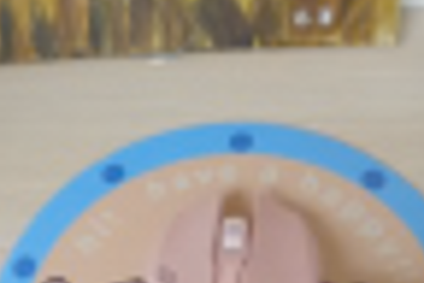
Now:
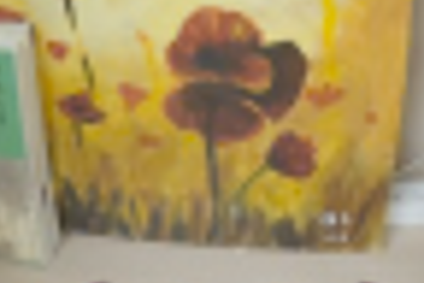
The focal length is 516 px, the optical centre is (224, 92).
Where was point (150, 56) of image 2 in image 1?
out of view
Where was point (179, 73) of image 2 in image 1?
out of view
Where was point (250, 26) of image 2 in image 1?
out of view
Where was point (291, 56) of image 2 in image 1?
out of view
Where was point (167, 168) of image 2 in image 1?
out of view
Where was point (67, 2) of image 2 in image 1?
out of view
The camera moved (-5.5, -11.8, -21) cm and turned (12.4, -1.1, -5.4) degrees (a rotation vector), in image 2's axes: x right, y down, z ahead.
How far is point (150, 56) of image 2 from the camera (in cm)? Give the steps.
Same point in image 1: out of view, so can't triangulate
Depth by eye ~ 44.3 cm
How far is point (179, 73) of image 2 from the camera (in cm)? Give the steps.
Same point in image 1: out of view, so can't triangulate
Depth by eye ~ 44.5 cm
